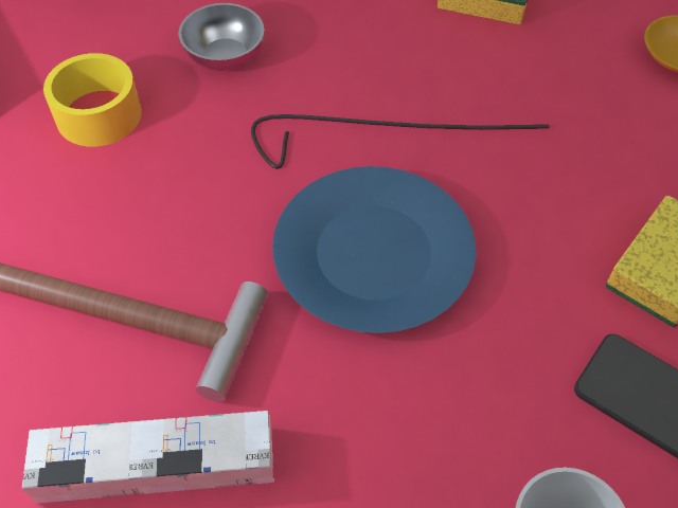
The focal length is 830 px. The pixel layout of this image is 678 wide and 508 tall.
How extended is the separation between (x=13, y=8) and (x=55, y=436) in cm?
59.0

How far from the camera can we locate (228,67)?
928 millimetres

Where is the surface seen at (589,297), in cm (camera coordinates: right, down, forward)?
(23.9, 4.2, 78.6)

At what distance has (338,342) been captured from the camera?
75.8 centimetres

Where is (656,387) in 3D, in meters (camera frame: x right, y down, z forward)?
(0.279, 0.118, 0.724)

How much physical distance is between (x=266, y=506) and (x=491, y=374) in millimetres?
228

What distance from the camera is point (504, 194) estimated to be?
85.7 cm

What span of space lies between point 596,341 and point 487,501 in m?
0.188

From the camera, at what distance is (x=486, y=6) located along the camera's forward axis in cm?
99.8

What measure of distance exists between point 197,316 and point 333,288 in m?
0.129

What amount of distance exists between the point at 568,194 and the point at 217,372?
0.406 metres

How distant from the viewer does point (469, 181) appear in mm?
867

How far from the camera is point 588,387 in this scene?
724 millimetres

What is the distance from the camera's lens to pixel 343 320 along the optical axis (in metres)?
0.754

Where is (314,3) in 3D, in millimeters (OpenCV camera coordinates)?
(-31, -309, 1027)

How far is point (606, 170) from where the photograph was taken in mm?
876

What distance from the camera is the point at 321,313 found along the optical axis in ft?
2.482
